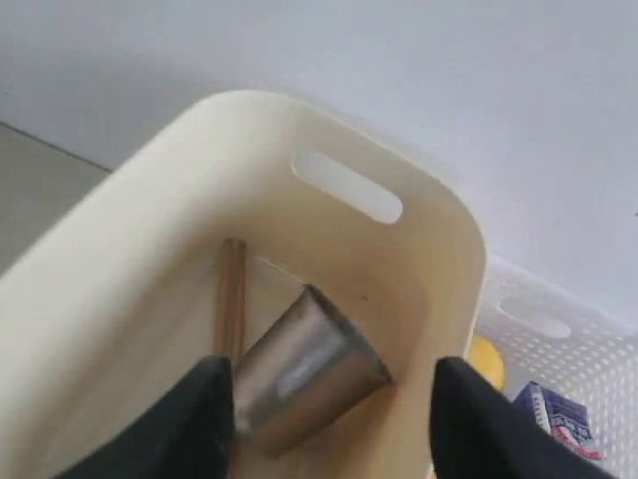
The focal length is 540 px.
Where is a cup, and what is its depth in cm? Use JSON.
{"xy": [305, 367], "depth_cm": 29.3}
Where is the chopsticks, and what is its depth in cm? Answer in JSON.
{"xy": [230, 301], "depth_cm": 39.0}
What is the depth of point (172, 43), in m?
0.33
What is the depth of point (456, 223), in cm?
31.3
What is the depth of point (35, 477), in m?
0.30
